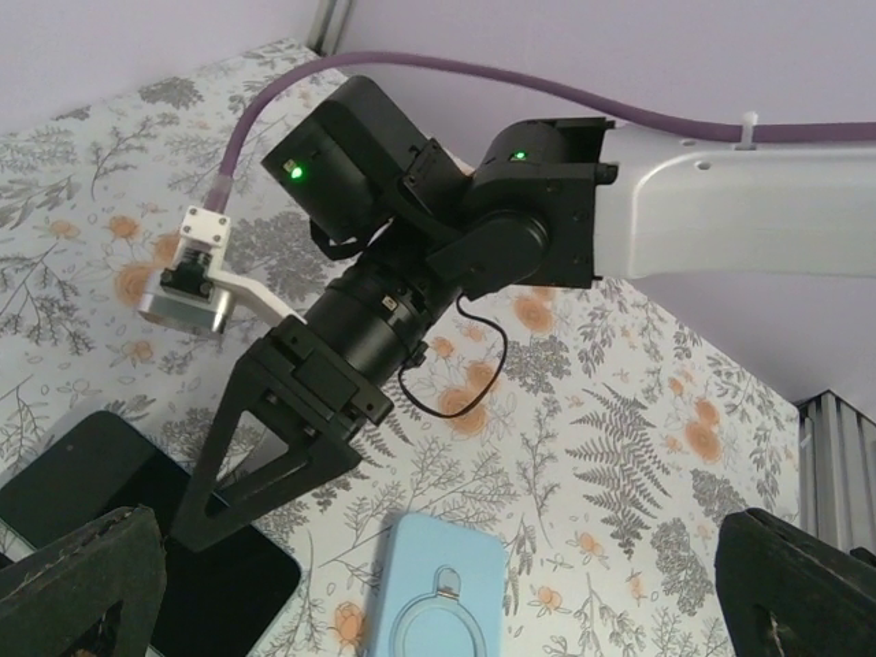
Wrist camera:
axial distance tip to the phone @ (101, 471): 0.175m
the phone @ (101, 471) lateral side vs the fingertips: Left
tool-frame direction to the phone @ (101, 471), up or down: Down
